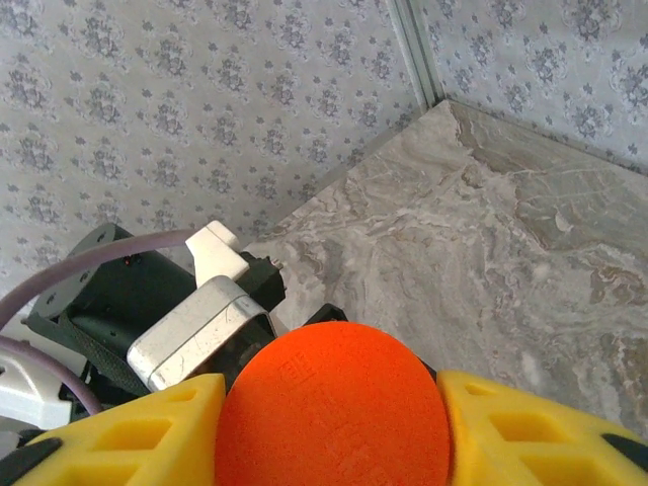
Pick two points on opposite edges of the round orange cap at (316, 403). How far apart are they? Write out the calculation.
Physical span ≈ 4.3 cm
Edges: (225, 403), (443, 403)
Apparent span = 443 - 225 = 218 px
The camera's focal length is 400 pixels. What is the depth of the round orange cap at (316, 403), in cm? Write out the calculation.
Distance = focal length × physical span / apparent span = 400 × 4.3 / 218 = 7.9 cm
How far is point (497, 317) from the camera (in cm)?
41.7
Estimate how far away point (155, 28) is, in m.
0.53
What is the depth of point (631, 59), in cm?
39.3
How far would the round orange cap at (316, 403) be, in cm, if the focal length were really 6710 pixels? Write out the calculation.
Distance = focal length × physical span / apparent span = 6710 × 4.3 / 218 = 132.4 cm
